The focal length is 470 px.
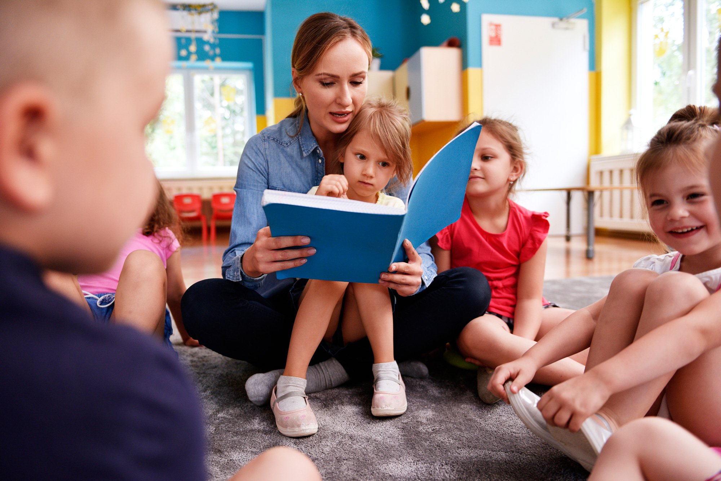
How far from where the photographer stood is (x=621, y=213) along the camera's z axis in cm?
396

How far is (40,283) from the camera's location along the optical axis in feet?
0.83

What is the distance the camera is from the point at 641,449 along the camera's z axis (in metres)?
0.49

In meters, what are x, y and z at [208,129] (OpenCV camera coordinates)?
(-1.86, -1.36, 5.81)

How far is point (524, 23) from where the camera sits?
411cm

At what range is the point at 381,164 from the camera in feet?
3.59

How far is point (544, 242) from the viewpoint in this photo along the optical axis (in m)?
1.20

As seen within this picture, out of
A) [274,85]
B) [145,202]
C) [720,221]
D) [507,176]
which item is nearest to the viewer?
[145,202]

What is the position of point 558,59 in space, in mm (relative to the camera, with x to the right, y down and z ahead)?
(1745, -1597, 4180)

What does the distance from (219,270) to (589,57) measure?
12.3 feet

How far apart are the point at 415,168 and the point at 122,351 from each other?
16.5 feet

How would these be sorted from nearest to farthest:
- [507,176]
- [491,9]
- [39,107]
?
[39,107] < [507,176] < [491,9]

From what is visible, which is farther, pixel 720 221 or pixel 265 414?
pixel 265 414

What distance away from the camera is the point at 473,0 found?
13.2ft

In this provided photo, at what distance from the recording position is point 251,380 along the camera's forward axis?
3.26 ft

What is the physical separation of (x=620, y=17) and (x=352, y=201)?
15.2ft

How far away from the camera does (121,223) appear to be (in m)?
0.27

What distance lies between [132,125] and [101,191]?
1.7 inches

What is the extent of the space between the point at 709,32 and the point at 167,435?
4.51m

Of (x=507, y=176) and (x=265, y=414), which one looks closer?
(x=265, y=414)

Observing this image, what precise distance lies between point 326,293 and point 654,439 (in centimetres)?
59

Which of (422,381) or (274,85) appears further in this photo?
(274,85)

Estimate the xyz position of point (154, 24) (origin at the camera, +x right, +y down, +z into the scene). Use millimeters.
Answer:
(-123, -129, 283)
